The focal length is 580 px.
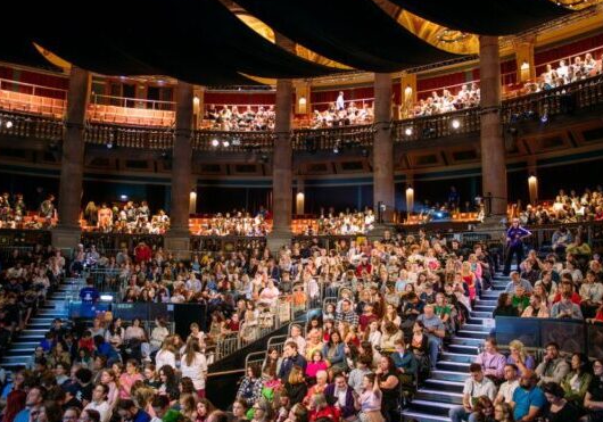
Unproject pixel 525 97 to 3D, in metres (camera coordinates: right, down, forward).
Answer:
(7.09, -3.61, 18.39)

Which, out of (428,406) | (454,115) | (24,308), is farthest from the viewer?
(454,115)

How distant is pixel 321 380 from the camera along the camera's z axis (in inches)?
297

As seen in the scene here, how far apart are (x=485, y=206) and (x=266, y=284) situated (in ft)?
24.5

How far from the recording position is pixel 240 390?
29.4 feet

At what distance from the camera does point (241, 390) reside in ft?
29.4

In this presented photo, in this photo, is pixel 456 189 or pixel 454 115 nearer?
pixel 454 115

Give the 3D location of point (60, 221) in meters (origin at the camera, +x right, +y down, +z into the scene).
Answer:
(-8.44, 0.36, 20.65)

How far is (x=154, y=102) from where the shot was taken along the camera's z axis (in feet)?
92.8

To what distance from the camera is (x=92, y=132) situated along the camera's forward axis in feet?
73.9

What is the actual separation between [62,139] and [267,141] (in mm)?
7639

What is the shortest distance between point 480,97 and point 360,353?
1241 centimetres

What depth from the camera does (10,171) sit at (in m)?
25.4

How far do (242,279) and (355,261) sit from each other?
319cm

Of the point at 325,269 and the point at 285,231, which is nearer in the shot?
the point at 325,269

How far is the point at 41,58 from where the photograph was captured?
871 centimetres

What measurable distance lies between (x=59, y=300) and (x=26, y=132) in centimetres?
862

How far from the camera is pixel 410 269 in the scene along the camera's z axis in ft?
42.6

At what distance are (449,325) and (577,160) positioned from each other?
1426cm

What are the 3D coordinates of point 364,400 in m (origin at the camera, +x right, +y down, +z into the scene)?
(0.78, 2.33, 7.10)

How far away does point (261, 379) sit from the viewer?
9.24 metres

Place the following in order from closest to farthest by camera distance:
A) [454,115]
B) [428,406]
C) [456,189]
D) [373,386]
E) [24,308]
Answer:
[373,386] < [428,406] < [24,308] < [454,115] < [456,189]

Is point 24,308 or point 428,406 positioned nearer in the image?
point 428,406
